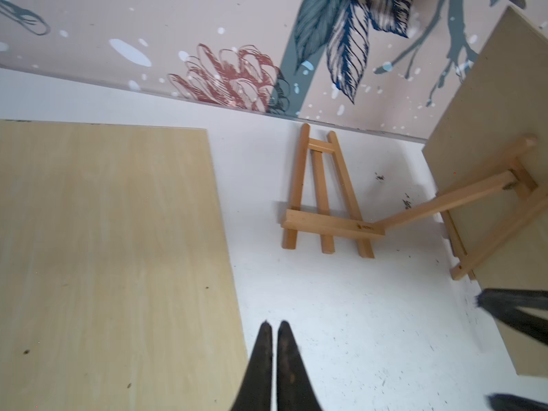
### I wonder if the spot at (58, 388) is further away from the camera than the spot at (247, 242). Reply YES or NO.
NO

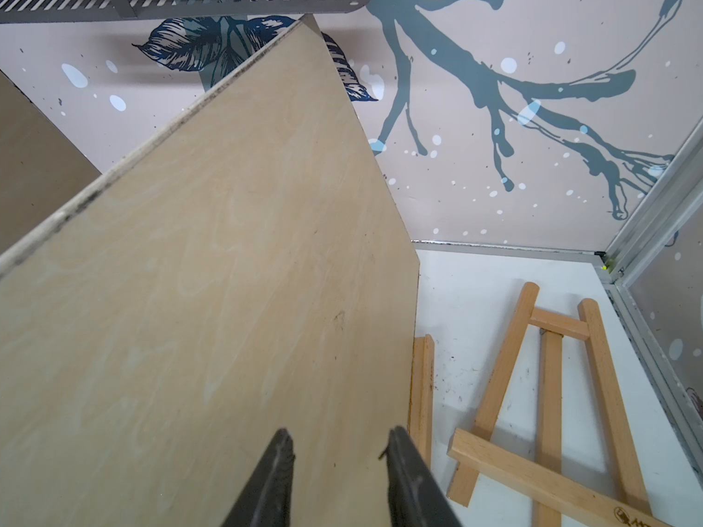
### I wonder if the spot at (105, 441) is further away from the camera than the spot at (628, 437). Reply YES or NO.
NO

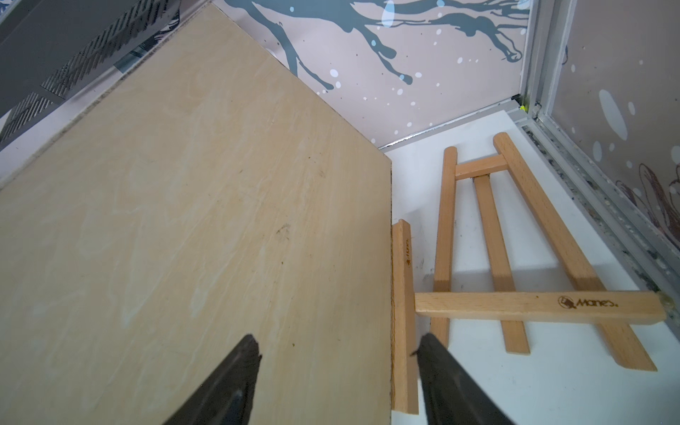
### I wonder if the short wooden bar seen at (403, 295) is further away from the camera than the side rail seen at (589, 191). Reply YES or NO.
NO

